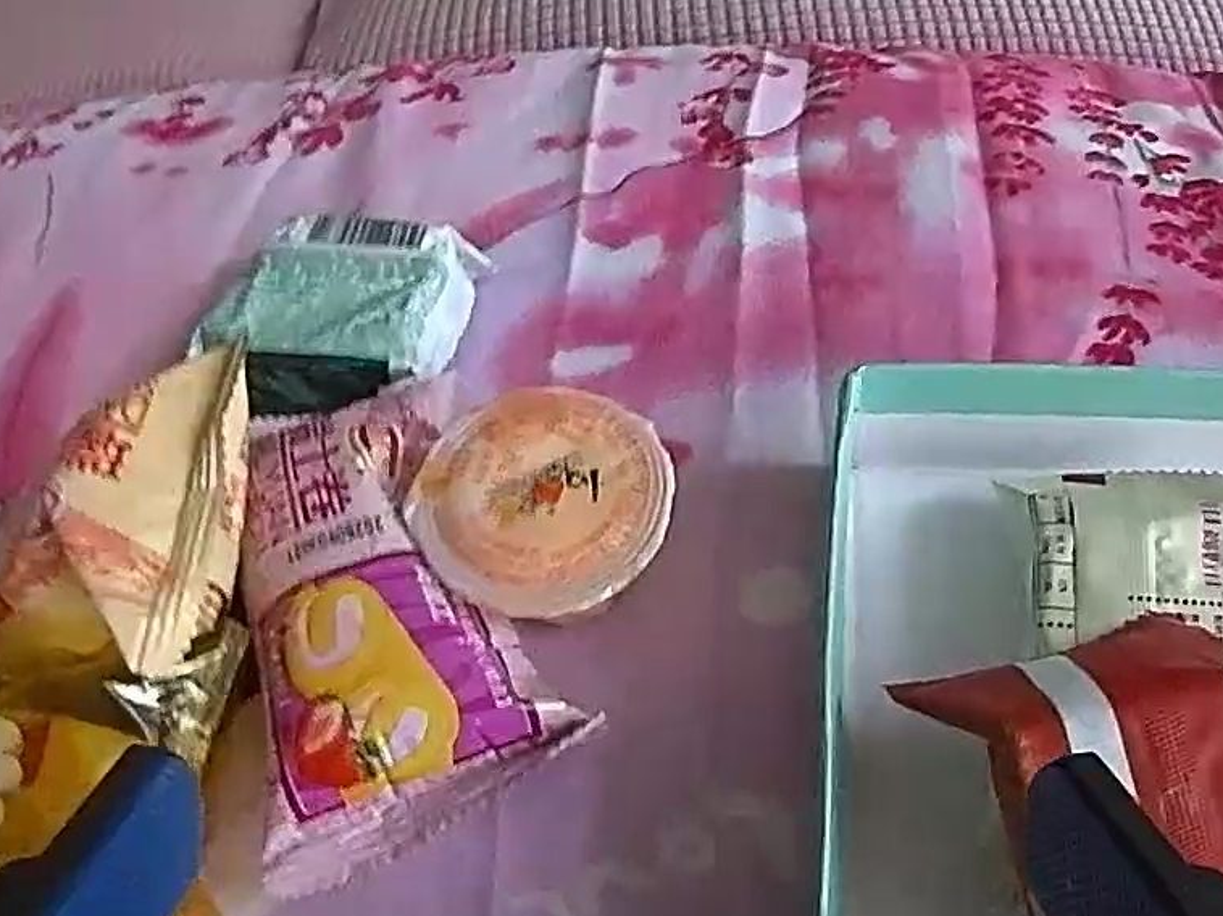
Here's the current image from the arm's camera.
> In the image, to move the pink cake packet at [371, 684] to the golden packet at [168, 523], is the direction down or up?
up
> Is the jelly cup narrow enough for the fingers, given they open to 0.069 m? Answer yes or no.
yes
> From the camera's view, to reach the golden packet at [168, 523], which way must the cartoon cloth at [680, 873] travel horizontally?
left
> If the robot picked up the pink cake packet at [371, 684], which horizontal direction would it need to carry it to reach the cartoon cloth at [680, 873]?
right
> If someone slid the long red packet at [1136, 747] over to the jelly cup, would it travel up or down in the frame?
up
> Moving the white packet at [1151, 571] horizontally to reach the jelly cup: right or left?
left
